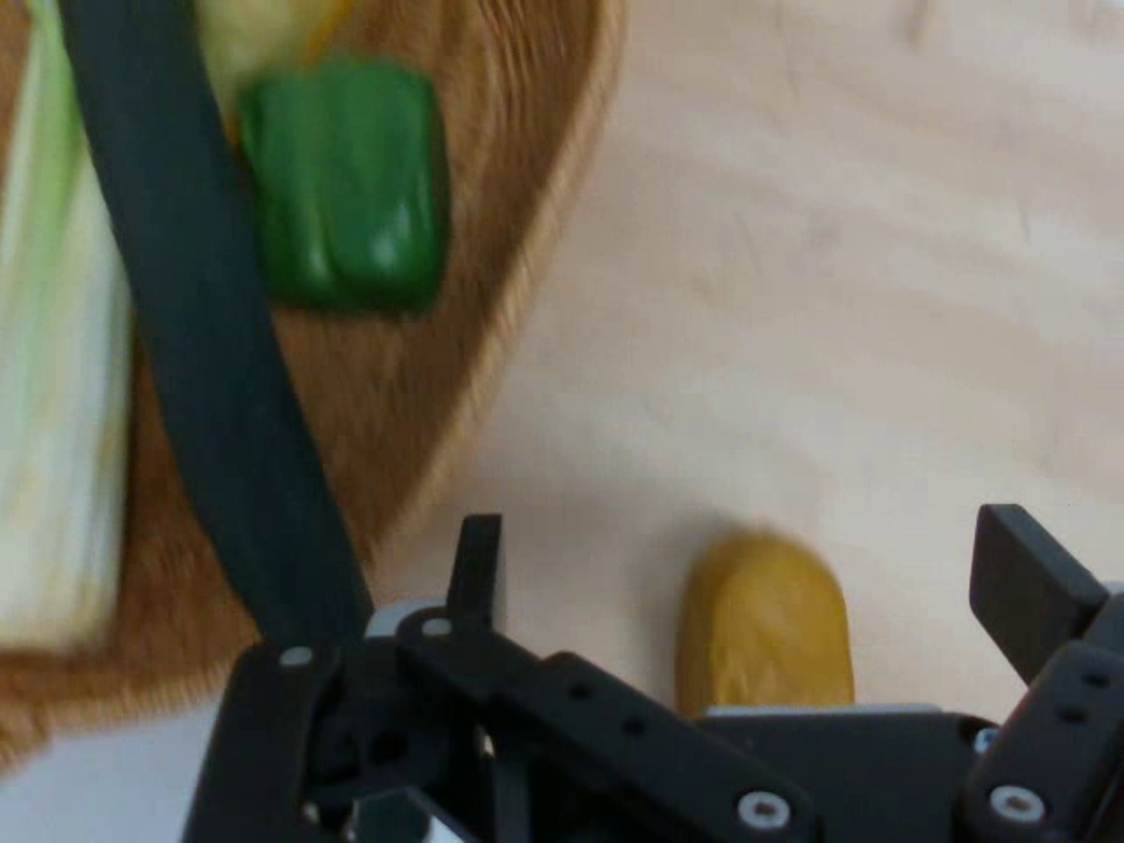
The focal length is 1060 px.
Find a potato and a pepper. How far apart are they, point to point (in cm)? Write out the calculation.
Potato: pixel (764, 622), depth ≈ 36.5 cm
Pepper: pixel (345, 183), depth ≈ 33.8 cm
Offset in the image plane ≈ 20.0 cm
Depth offset = 36.5 − 33.8 = 2.7 cm
Total distance = √(offset in the image plane² + depth offset²) = √(20.0² + 2.7²) = 20.2 cm
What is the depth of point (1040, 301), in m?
0.418
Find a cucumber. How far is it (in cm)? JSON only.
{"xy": [201, 334], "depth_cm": 29.7}
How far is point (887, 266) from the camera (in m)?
0.422
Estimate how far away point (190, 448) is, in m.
0.293
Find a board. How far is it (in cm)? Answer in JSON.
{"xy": [843, 262], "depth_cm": 42.3}
